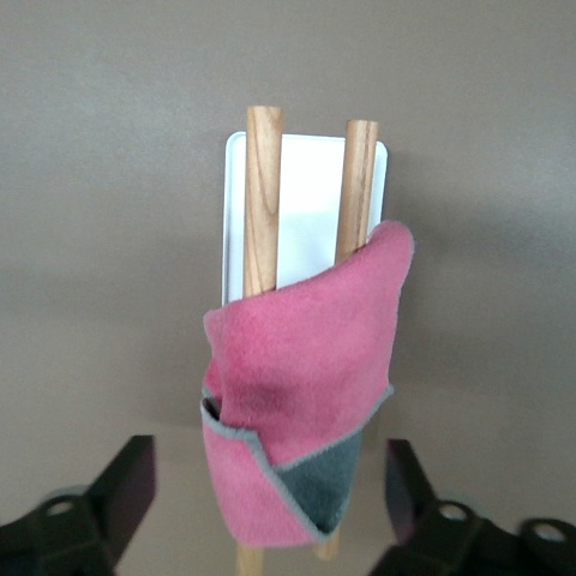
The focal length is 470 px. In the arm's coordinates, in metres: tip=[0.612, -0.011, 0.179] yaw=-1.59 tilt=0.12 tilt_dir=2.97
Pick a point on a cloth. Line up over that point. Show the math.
Cloth: at (297, 378)
Where the gripper would land: (278, 408)
Error right in the picture ~ 0.008 m
Error up in the picture ~ 0.012 m
Picture right, in the arm's axes = (cos(yaw), sin(yaw)) = (cos(-1.59), sin(-1.59)) = (-0.019, -1.000)
Picture up, in the arm's axes = (-sin(yaw), cos(yaw)) = (1.000, -0.019)
Move = error right * picture right + error up * picture up = 0.008 * (-0.019, -1.000) + 0.012 * (1.000, -0.019) = (0.012, -0.008) m
New position = tip + move = (0.612, -0.011) + (0.012, -0.008) = (0.624, -0.019) m
Length of the move = sqrt(0.012**2 + (-0.008)**2) = 0.014 m
Lined up before moving (within 0.02 m)? 0.014 < 0.02, so yes
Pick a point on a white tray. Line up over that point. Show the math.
White tray: at (312, 159)
Where the gripper would land: (278, 408)
Error right in the picture ~ 0.018 m
Error up in the picture ~ 0.118 m
Picture right, in the arm's axes = (cos(yaw), sin(yaw)) = (cos(-1.59), sin(-1.59)) = (-0.019, -1.000)
Picture up, in the arm's axes = (-sin(yaw), cos(yaw)) = (1.000, -0.019)
Move = error right * picture right + error up * picture up = 0.018 * (-0.019, -1.000) + 0.118 * (1.000, -0.019) = (0.118, -0.020) m
New position = tip + move = (0.612, -0.011) + (0.118, -0.020) = (0.730, -0.031) m
Length of the move = sqrt(0.118**2 + (-0.020)**2) = 0.120 m
Lined up before moving (within 0.02 m)? 0.120 >= 0.02, so no
